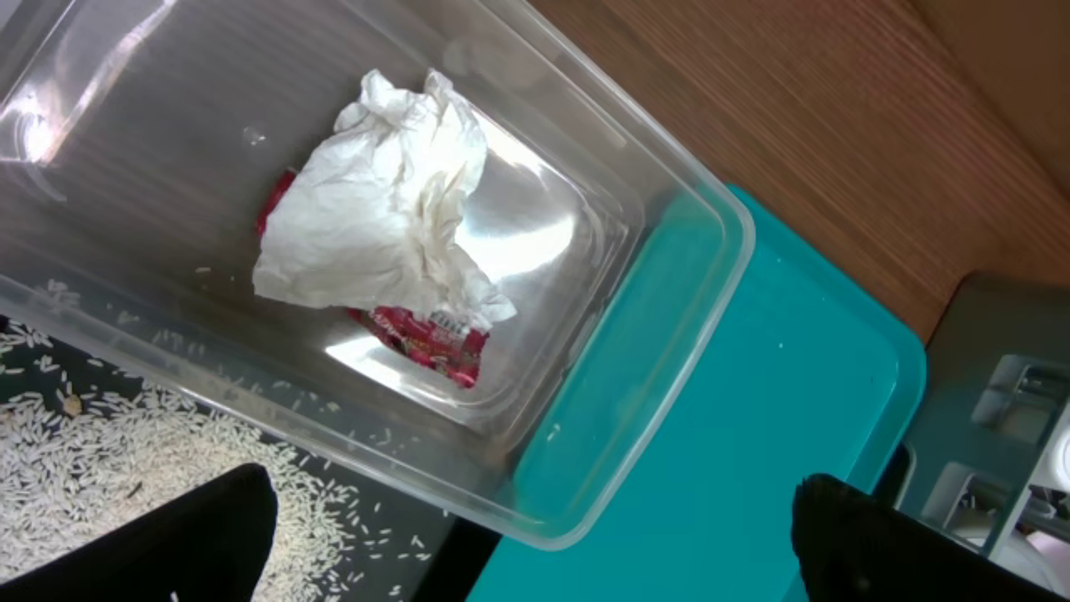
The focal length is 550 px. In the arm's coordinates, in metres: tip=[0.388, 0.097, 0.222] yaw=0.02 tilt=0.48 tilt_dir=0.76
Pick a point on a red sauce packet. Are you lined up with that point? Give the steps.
Red sauce packet: pixel (437, 341)
Spot straight below the gripper: (403, 321)
Offset right in the picture ~ 0.017 m
Offset up in the picture ~ -0.012 m
Picture right, in the arm's axes = (cos(yaw), sin(yaw)) = (cos(0.02), sin(0.02)) = (1.000, 0.020)
Picture up, in the arm's axes = (-sin(yaw), cos(yaw)) = (-0.020, 1.000)
Move = offset right * picture right + offset up * picture up = 0.017 * (1.000, 0.020) + (-0.012) * (-0.020, 1.000) = (0.017, -0.012) m
Target = tip + move = (0.388, 0.097) + (0.017, -0.012) = (0.405, 0.085) m
Length of the move = sqrt(0.017**2 + (-0.012)**2) = 0.021 m
Lined up (within 0.02 m)? 0.021 >= 0.02, so no
